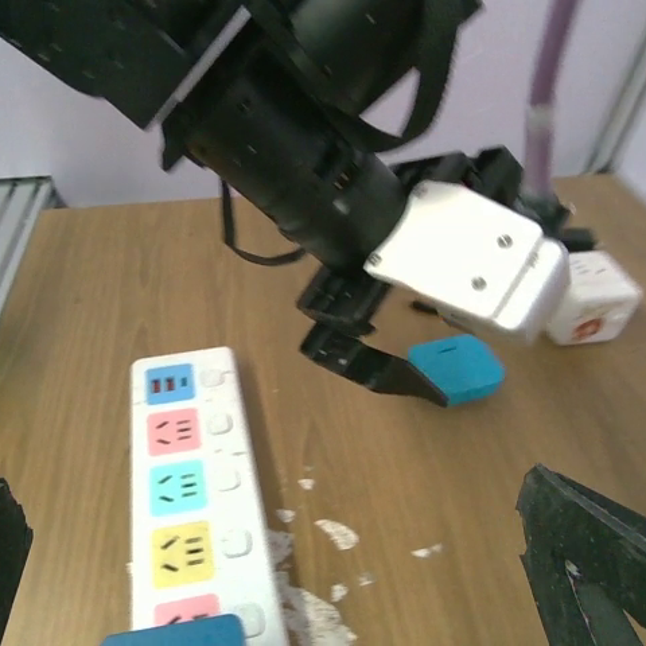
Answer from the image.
What direction, left or right, puts the gripper in line with the blue block located at (460, 364)?
(1) left (2) right
Answer:
(2)
Determine the left-right offset of the white cube located at (600, 302) from the fingertips.
(1) left 26 centimeters (2) right 26 centimeters
Answer:
(2)
In which direction and by how much should the end effector translate sideways to align with the blue square located at (170, 382)?
(1) left 7 centimeters (2) right 7 centimeters
Answer:
(1)
